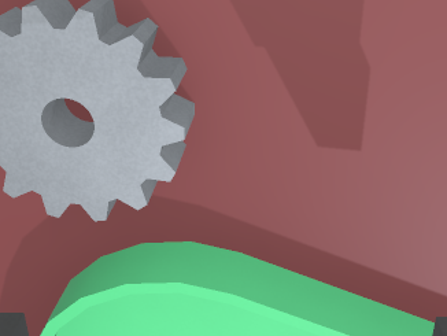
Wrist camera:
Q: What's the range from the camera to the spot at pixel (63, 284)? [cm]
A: 16.4 cm
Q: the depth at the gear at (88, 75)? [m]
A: 0.118 m
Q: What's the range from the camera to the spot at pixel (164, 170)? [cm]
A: 12.7 cm
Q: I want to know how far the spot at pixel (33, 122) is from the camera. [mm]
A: 125 mm
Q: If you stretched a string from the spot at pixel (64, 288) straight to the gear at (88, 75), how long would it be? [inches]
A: 2.9 in
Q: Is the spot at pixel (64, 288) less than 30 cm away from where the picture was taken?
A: yes
